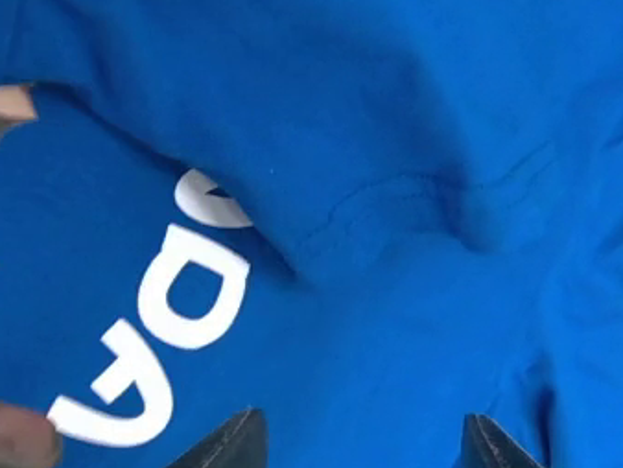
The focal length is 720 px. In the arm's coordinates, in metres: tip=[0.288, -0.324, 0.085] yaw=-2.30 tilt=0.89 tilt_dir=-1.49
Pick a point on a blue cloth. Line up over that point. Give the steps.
Blue cloth: at (450, 91)
Going straight down, the gripper lands at: (218, 360)
Offset right in the picture: about 0.052 m
Offset up in the picture: about 0.069 m
Picture right, in the arm's axes = (cos(yaw), sin(yaw)) = (cos(-2.30), sin(-2.30)) = (-0.666, -0.746)
Picture up, in the arm's axes = (-sin(yaw), cos(yaw)) = (0.746, -0.666)
Move = offset right * picture right + offset up * picture up = 0.052 * (-0.666, -0.746) + 0.069 * (0.746, -0.666) = (0.017, -0.085) m
Goal = tip + move = (0.288, -0.324) + (0.017, -0.085) = (0.305, -0.409) m
Distance to move = sqrt(0.017^2 + (-0.085)^2) = 0.087 m
Lined up to begin with (within 0.02 m)? 0.087 >= 0.02, so no
